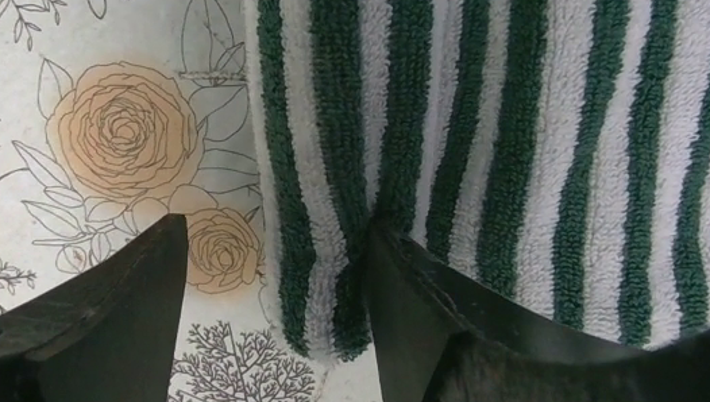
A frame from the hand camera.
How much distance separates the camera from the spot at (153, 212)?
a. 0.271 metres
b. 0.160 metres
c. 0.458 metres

b

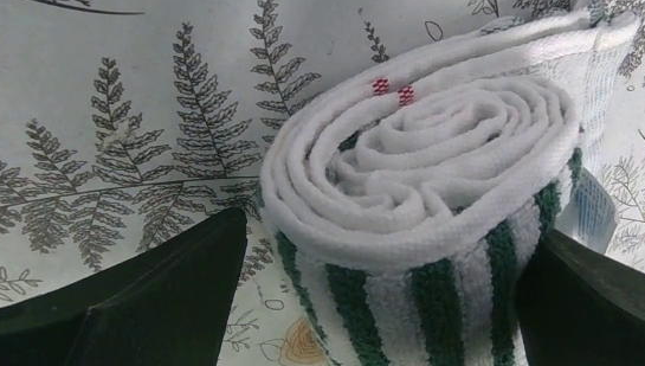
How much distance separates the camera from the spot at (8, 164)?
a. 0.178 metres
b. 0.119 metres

b

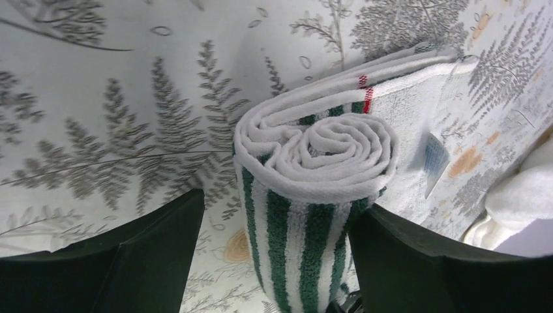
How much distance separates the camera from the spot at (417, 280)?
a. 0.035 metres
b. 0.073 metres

b

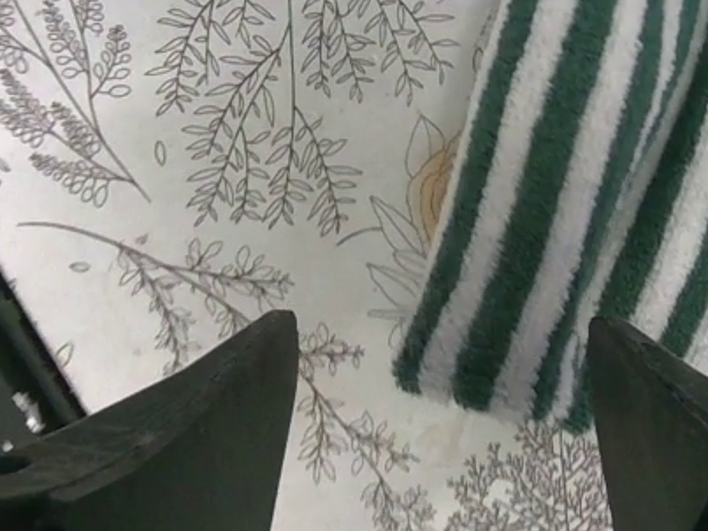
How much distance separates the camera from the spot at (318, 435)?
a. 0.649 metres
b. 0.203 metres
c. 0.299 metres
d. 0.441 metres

b

